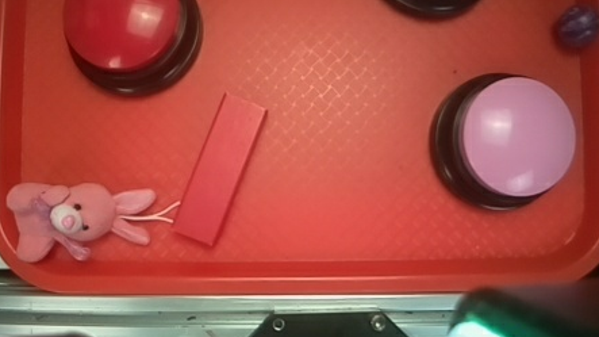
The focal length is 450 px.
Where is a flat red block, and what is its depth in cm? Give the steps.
Location: (222, 169)
Opposite edges: (192, 239), (247, 100)
Size in pixels = √((247 - 192)² + (239 - 100)²) = 149 px
Physical size ≈ 9.1 cm
Depth = focal length · physical size / size in pixels = 450 · 9.1 / 149 = 27.5 cm
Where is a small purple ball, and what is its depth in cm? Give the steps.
Location: (575, 26)
Opposite edges: (574, 49), (580, 7)
Size in pixels = √((580 - 574)² + (49 - 7)²) = 42 px
Physical size ≈ 2.6 cm
Depth = focal length · physical size / size in pixels = 450 · 2.6 / 42 = 27.9 cm
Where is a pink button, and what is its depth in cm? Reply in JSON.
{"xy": [511, 136], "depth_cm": 25.7}
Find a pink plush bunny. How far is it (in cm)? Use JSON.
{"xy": [75, 214], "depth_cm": 25.2}
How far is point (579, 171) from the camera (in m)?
0.289
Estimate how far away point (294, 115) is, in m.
0.286
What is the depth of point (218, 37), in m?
0.288
